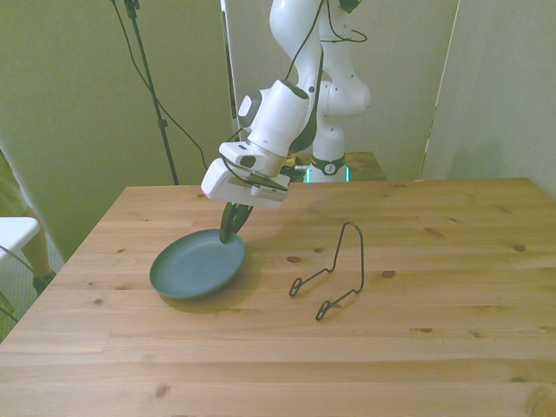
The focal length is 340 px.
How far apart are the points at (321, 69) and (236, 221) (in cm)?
39.4
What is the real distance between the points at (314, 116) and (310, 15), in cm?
20.8
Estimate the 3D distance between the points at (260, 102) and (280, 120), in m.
0.073
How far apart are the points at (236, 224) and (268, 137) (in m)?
0.202
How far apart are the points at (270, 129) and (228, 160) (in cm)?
9.7
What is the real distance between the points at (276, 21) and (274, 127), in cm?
26.7
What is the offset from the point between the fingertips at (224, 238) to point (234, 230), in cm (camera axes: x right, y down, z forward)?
2.2, -1.7, -0.8
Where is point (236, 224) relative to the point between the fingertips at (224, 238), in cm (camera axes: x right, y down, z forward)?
2.8, -3.1, -1.1
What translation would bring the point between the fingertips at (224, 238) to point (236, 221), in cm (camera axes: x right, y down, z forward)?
2.8, -3.6, -1.0
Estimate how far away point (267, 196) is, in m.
0.729
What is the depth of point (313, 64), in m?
0.758
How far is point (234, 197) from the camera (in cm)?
67.2
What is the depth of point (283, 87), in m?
0.625
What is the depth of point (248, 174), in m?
0.650
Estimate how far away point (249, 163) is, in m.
0.634
